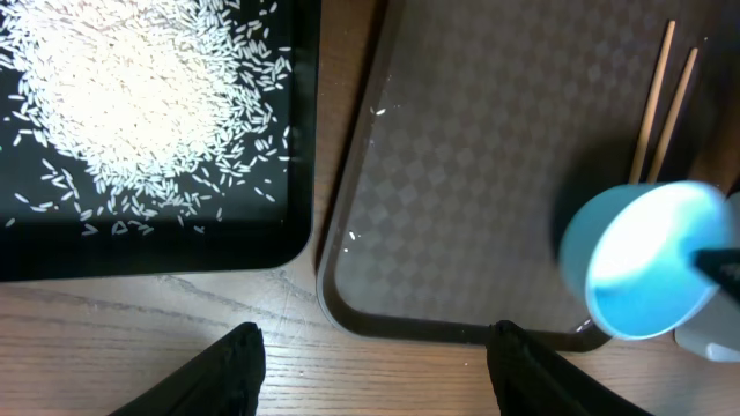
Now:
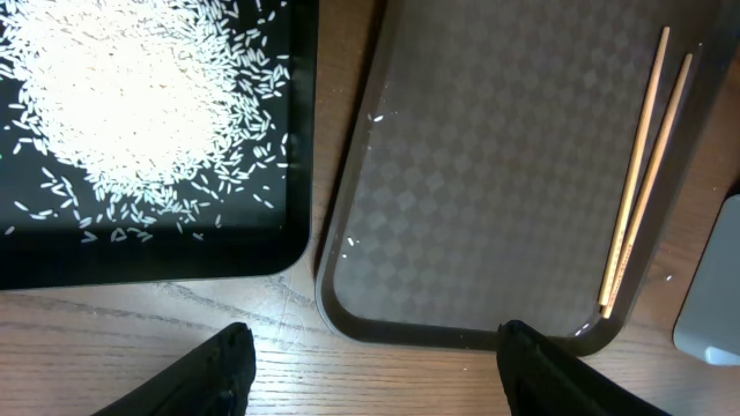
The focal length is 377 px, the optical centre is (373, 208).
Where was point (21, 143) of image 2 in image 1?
[21, 135]
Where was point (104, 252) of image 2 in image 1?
[105, 245]
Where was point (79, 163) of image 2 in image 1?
[79, 155]
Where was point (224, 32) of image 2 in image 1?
[226, 24]
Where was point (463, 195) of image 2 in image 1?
[465, 190]
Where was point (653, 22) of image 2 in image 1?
[660, 15]
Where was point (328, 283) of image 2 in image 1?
[330, 278]
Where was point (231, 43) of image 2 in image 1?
[233, 34]
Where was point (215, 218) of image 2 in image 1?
[216, 212]
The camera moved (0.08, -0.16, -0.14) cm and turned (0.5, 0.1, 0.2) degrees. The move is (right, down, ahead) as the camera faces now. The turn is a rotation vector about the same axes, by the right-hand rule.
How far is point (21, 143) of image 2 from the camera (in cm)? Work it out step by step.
In image 1: (21, 135)
Lens distortion: small
Without the rotation = (21, 135) rotated by (-0.5, -0.1, -0.2) degrees = (20, 140)
Shift in y = 140 − 143 = -3 px, too small to triangulate
Estimated depth ≈ 19.3 cm
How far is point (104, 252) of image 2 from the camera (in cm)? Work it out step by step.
In image 1: (105, 245)
Lens distortion: small
Without the rotation = (105, 245) rotated by (-0.5, -0.1, -0.2) degrees = (104, 249)
Shift in y = 249 − 252 = -3 px, too small to triangulate
Estimated depth ≈ 21.2 cm
